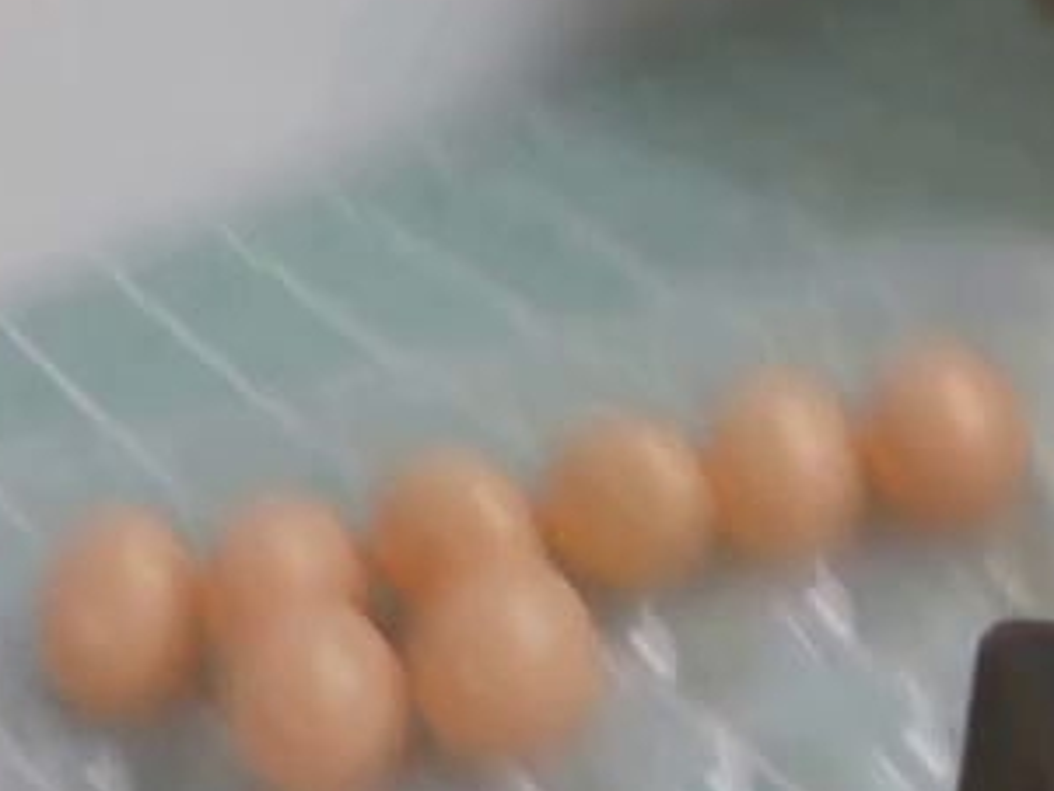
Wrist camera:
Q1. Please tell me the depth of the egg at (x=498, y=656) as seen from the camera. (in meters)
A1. It's 0.51 m away.

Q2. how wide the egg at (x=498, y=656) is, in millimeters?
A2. It measures about 49 mm.

